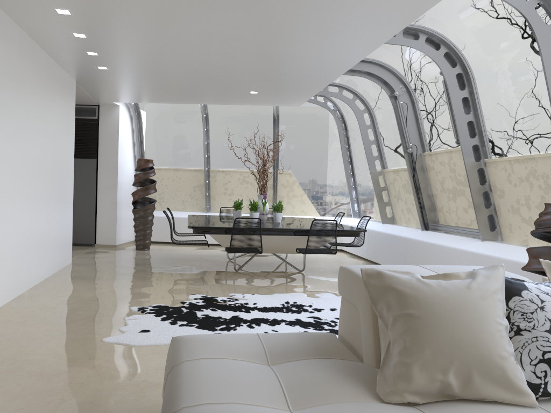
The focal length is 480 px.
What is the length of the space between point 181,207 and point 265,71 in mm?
5361

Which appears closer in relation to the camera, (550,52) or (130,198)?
(550,52)

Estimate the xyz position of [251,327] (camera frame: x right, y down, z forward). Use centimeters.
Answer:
(-22, 109, 432)

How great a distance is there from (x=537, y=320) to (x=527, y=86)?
3.82 meters

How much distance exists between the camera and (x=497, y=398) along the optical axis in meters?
1.73

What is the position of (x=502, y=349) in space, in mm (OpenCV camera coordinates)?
(842, 530, 1771)

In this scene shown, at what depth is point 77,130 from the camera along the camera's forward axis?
32.0 feet

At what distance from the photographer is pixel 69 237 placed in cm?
747

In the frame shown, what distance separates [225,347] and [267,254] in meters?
7.35

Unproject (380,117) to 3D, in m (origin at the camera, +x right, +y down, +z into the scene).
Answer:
(1.88, -1.60, 8.56)

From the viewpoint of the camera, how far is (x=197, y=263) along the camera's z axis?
8.02m

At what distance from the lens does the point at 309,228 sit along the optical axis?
6.53 meters

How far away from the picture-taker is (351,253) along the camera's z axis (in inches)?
404

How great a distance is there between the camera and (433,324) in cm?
181

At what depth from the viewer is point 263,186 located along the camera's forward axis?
8030mm

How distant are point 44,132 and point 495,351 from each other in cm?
587

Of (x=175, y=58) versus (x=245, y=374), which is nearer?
(x=245, y=374)

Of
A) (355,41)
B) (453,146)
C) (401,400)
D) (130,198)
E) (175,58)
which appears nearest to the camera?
(401,400)

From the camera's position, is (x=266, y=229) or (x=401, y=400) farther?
(x=266, y=229)

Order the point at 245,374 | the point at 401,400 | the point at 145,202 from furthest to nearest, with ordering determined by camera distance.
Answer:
the point at 145,202 → the point at 245,374 → the point at 401,400

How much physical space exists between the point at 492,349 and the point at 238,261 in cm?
691

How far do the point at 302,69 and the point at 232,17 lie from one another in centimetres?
198

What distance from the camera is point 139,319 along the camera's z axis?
14.6ft
